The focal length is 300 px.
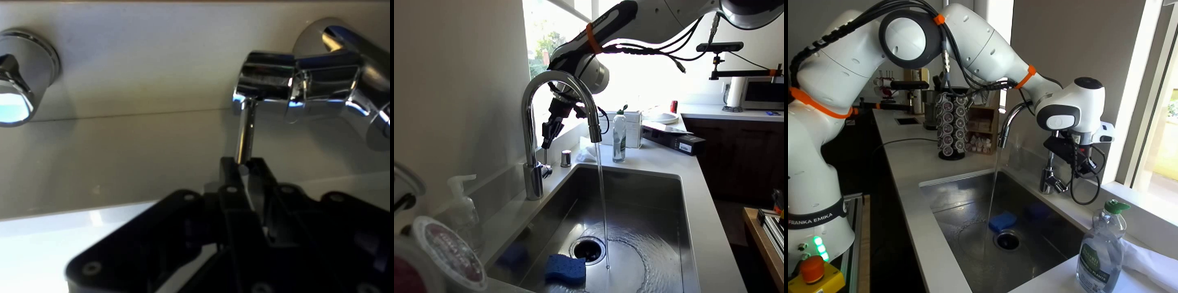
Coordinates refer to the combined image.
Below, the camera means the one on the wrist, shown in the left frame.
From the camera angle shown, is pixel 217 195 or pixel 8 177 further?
pixel 8 177

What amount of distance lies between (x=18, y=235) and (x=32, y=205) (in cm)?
2.3

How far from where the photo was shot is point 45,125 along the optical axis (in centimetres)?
25.2

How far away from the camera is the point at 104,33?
0.219 metres

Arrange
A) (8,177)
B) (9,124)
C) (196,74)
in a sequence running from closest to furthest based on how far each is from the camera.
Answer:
(9,124), (8,177), (196,74)

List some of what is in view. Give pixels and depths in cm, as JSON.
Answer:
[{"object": "faucet handle", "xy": [246, 132], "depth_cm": 18.2}, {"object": "short chrome cap", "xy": [7, 81], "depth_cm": 17.2}]

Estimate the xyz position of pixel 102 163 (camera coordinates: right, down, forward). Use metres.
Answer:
(-0.071, 0.013, 0.227)

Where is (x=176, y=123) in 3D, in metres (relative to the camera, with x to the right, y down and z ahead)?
(-0.017, -0.020, 0.270)

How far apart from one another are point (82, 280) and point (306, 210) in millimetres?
76

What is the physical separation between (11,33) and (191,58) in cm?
13.1

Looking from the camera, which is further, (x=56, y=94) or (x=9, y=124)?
(x=56, y=94)

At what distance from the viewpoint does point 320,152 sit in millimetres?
257

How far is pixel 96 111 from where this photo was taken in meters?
0.262

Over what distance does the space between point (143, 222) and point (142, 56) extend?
16.9 centimetres

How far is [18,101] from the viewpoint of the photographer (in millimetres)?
179

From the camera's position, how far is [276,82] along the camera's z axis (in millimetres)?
195

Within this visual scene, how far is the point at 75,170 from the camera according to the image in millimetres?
218

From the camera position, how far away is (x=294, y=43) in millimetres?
263
